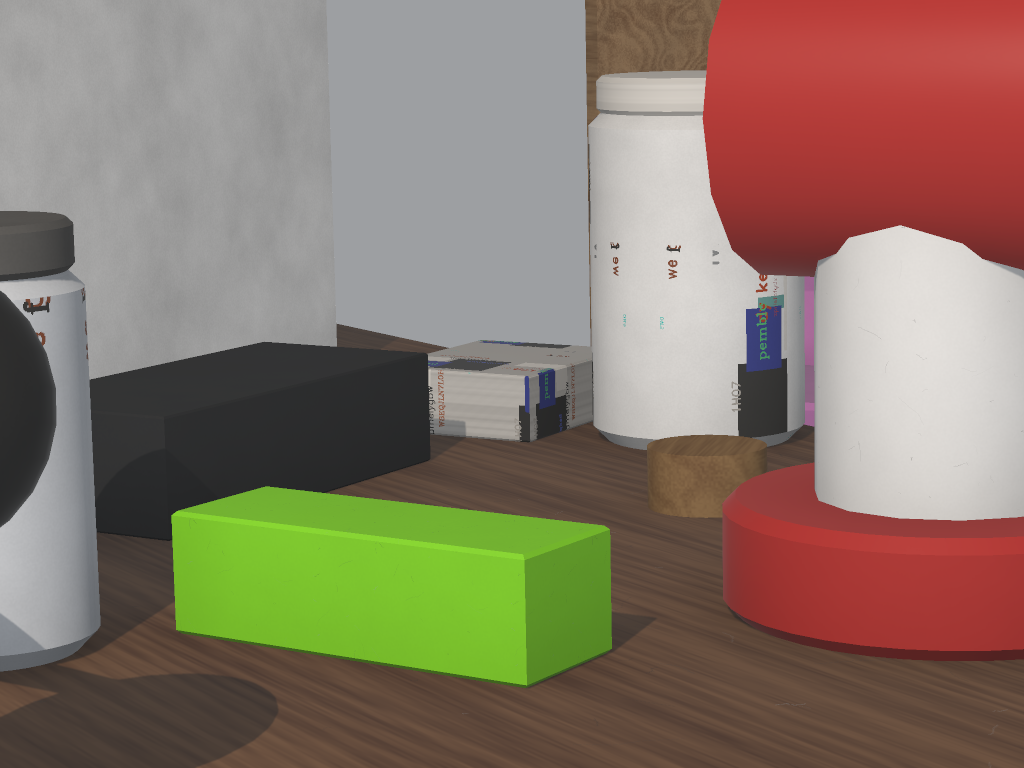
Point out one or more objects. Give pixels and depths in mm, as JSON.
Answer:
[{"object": "box", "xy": [509, 390], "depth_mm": 1077}, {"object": "block", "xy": [395, 583], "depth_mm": 725}]

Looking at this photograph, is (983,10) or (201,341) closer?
(983,10)

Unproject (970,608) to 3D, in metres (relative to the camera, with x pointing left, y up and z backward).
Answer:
(-0.126, -0.062, -0.719)

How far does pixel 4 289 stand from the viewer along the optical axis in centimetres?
71.8

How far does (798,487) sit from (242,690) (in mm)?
189

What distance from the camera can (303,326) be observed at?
1.235 m

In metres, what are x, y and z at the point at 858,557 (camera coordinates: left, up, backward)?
(-0.096, -0.048, -0.726)

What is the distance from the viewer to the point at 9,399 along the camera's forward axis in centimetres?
54.2

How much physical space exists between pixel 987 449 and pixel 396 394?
329 millimetres

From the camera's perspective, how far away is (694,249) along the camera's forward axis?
102.7 cm

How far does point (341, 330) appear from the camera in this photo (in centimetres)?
142.9

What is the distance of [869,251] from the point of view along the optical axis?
74.2 centimetres

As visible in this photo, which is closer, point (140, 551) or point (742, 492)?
point (742, 492)

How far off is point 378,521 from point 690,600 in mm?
111

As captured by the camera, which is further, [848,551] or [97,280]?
[97,280]

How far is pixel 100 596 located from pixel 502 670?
0.171 meters

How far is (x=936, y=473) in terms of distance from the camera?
743 millimetres

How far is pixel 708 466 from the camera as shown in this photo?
919mm
